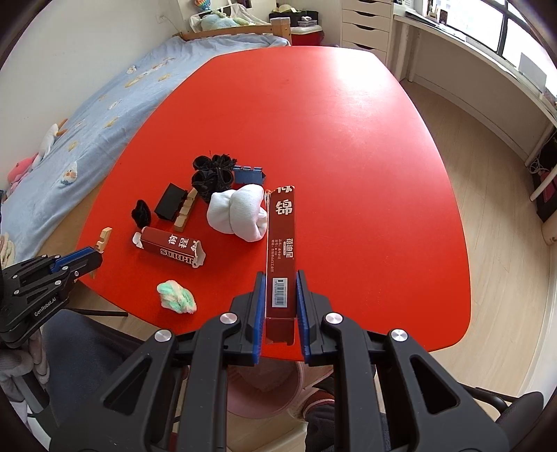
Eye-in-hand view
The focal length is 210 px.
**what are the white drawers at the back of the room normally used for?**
storing things

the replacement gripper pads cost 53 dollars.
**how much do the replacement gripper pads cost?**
they cost 53 dollars.

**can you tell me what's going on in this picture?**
a robot gripper is over a red table with a few small objects grouped on its left side, with a bed and some white drawers in the background.

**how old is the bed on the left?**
i can't tell how old the bed is from a photo.

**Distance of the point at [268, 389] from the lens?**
45.6 centimeters

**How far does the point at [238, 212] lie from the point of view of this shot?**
17.0 centimeters

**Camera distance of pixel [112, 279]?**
19.1 centimeters

